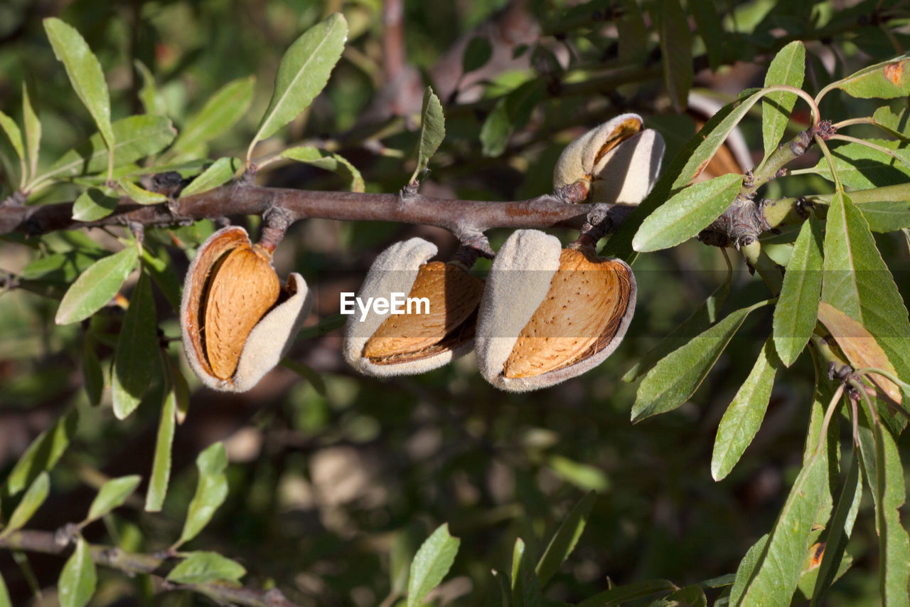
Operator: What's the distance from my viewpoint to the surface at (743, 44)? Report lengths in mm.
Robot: 334 mm.
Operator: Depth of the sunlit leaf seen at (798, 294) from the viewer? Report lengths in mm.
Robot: 225 mm.
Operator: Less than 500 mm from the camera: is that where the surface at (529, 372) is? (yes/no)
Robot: Yes.
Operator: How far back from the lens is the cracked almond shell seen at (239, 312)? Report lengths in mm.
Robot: 254 mm.
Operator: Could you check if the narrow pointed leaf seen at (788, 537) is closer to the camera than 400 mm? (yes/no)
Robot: Yes.
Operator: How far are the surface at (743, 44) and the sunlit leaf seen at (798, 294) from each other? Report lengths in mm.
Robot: 135 mm.
